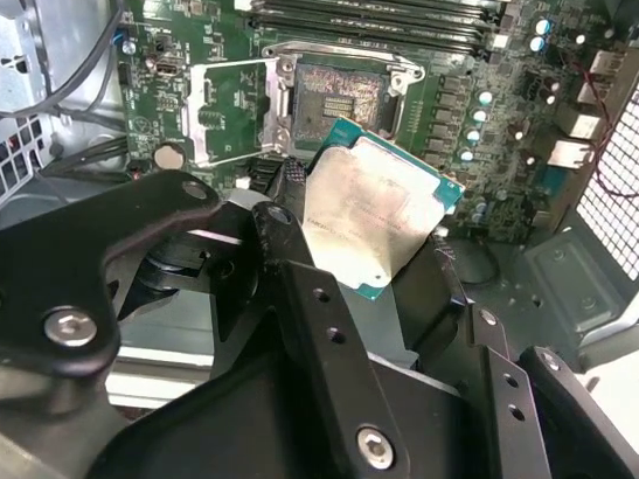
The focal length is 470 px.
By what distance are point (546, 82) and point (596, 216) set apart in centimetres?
9.0

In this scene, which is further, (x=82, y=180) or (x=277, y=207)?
(x=82, y=180)

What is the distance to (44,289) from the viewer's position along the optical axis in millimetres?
65

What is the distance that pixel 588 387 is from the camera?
235 millimetres

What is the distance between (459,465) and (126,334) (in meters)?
0.206

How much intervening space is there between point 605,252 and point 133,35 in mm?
313

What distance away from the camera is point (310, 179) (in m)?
0.138

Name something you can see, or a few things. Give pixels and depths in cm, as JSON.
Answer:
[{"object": "cpu cover", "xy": [228, 111], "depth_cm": 31.2}]

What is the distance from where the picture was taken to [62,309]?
2.51 inches

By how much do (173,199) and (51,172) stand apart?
0.979ft

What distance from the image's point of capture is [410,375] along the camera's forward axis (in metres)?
0.084

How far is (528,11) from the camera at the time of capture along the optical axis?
0.882 feet

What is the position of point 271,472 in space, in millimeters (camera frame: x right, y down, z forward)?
(-6, 30, 59)

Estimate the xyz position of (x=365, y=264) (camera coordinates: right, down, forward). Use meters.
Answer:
(0.014, 0.008, 0.146)

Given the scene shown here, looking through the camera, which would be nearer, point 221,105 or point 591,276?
point 591,276

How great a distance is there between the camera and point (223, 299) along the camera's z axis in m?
0.109

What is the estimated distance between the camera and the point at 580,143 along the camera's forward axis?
0.932 ft

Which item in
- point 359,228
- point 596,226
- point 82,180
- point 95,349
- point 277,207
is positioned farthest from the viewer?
point 82,180
